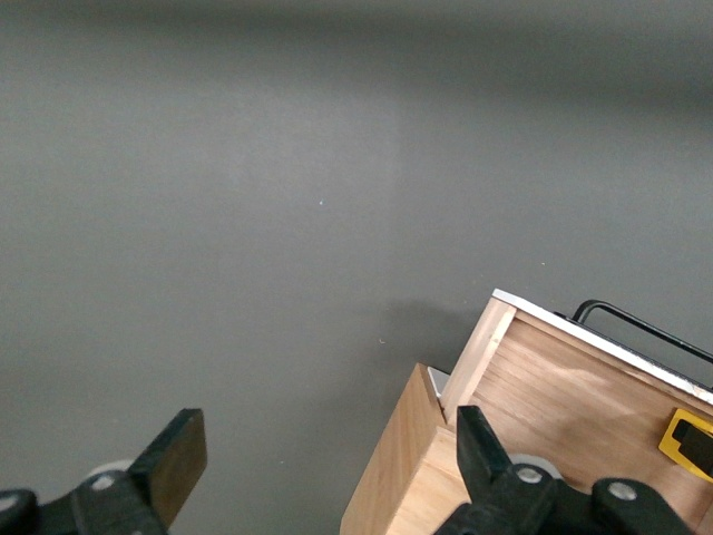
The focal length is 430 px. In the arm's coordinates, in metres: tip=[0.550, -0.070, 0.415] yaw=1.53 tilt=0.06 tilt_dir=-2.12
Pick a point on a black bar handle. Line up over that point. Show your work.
Black bar handle: pixel (580, 317)
Spot straight below the gripper: (370, 299)
Offset right in the image ≈ 0.213 m
Offset up in the image ≈ -0.001 m
Image right, in the arm's axes = (cos(yaw), sin(yaw)) = (cos(1.53), sin(1.53)) = (0.041, 0.999)
Image up, in the arm's axes = (-sin(yaw), cos(yaw)) = (-0.999, 0.041)
Move = offset right × image right + offset up × image up = 0.213 × (0.041, 0.999) + (-0.001) × (-0.999, 0.041) = (0.010, 0.213) m
New position = tip + move = (0.550, -0.070) + (0.010, 0.213) = (0.560, 0.143) m
Length of the move = √(0.010² + 0.213²) = 0.213 m
Already lined up (within 0.02 m)? 0.213 ≥ 0.02, so no
